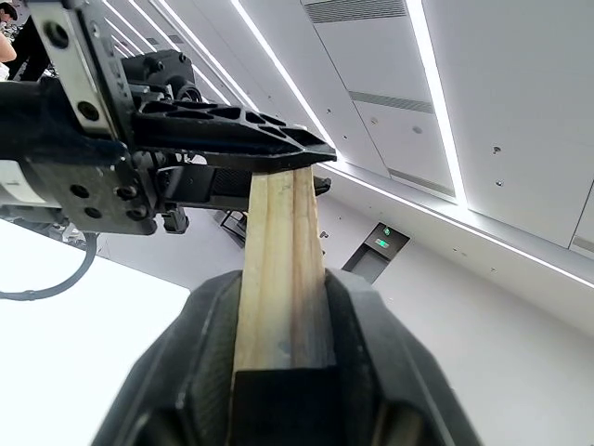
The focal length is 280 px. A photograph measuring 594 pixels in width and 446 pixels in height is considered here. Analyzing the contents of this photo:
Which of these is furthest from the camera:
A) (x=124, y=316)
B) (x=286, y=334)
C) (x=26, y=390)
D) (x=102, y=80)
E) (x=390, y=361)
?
(x=124, y=316)

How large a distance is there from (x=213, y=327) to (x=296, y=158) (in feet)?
0.28

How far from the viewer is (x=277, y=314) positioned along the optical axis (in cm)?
8.6

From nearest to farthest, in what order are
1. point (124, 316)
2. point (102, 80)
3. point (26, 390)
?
point (102, 80) < point (26, 390) < point (124, 316)

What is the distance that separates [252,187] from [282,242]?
0.101 ft

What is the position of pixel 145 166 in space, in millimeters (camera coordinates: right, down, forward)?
(-71, -38, 134)

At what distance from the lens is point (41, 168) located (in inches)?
5.02

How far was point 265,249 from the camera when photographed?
0.10 metres

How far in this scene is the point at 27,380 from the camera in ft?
1.14

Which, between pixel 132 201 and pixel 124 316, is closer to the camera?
pixel 132 201

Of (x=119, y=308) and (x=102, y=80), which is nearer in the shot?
(x=102, y=80)

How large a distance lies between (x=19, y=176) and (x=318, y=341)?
163mm

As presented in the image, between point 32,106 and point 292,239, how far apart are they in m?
0.13

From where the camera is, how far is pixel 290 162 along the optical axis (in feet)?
0.41

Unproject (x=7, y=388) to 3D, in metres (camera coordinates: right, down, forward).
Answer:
(-0.338, 0.169, 0.322)

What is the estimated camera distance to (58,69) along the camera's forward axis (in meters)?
0.11

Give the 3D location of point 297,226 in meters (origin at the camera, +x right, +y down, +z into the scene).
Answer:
(0.002, -0.007, 0.108)

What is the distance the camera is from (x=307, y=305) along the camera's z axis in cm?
8.9

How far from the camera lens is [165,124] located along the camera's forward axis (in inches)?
4.81

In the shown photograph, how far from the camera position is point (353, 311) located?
2.69 inches

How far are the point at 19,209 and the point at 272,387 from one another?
0.18 meters

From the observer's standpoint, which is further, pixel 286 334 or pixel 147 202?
pixel 147 202

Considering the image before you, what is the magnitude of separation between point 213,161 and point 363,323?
9.9cm
